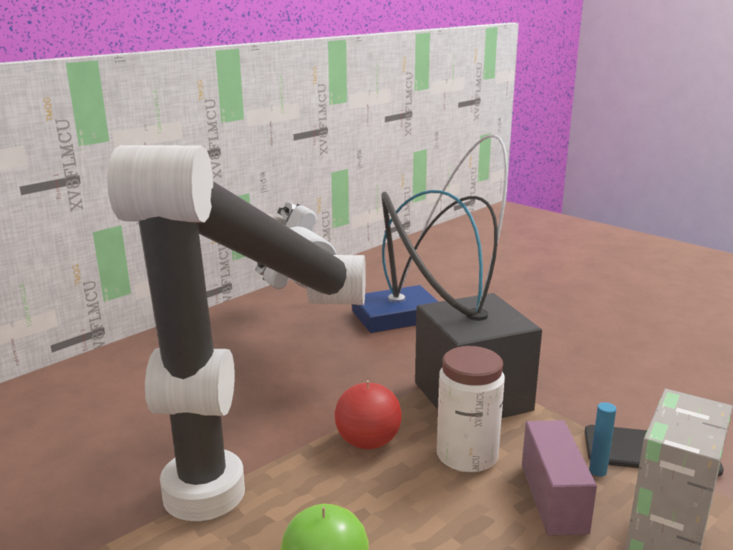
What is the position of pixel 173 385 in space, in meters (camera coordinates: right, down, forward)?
(-0.184, 0.106, 0.686)

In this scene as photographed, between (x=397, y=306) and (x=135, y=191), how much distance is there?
614 mm

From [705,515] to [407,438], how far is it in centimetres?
35.1

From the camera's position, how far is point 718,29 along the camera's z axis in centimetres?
337.2

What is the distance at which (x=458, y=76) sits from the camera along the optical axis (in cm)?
154.2

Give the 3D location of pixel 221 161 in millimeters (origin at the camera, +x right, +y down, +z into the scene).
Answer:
(-235, -184, 1161)

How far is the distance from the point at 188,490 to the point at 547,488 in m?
0.359

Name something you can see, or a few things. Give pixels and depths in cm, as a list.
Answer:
- block (558,478): 70.0 cm
- jar (469,408): 76.7 cm

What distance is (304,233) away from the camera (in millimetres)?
1018

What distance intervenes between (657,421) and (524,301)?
603 millimetres

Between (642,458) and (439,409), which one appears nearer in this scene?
(642,458)

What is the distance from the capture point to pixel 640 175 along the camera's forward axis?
390.9cm

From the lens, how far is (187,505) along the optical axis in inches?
28.50

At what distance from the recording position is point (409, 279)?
1.328 meters

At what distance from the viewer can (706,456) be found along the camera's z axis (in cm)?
59.1

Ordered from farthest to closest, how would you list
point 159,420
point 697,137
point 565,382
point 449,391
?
point 697,137, point 565,382, point 159,420, point 449,391

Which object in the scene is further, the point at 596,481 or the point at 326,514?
the point at 596,481

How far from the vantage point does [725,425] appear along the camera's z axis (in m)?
0.630
